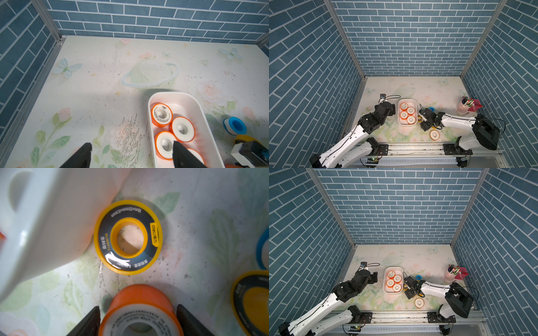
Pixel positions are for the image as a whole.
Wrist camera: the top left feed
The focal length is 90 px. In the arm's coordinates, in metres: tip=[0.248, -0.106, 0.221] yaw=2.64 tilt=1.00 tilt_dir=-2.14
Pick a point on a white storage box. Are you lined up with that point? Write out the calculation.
White storage box: at (149, 116)
Going straight down, the gripper lands at: (125, 146)
Gap right in the image ≈ 0.066 m
Gap up in the image ≈ 0.068 m
Image right, in the arm's axes = (cos(yaw), sin(yaw)) = (cos(2.64), sin(2.64)) = (-0.877, 0.481)
Image up, in the arm's axes = (-sin(yaw), cos(yaw)) = (-0.481, -0.877)
Move = gap right × image right + gap up × image up = 0.066 × (-0.877, 0.481) + 0.068 × (-0.481, -0.877) = (-0.091, -0.028) m
New position = tip + move = (0.248, -0.106) + (-0.091, -0.028) = (0.157, -0.134) m
Distance to move = √((-0.091)² + (-0.028)²) = 0.095 m
Lined up (within 0.02 m)? 0.095 ≥ 0.02, so no
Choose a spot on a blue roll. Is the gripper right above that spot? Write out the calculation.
Blue roll: at (236, 125)
Going straight down, the gripper lands at: (125, 146)
Gap right in the image ≈ 0.379 m
Gap up in the image ≈ 0.054 m
Image right, in the arm's axes = (cos(yaw), sin(yaw)) = (cos(2.64), sin(2.64)) = (-0.877, 0.481)
Image up, in the arm's axes = (-sin(yaw), cos(yaw)) = (-0.481, -0.877)
Move = gap right × image right + gap up × image up = 0.379 × (-0.877, 0.481) + 0.054 × (-0.481, -0.877) = (-0.358, 0.135) m
New position = tip + move = (0.248, -0.106) + (-0.358, 0.135) = (-0.110, 0.029) m
Distance to move = √((-0.358)² + 0.135²) = 0.383 m
Lined up (within 0.02 m)? 0.383 ≥ 0.02, so no
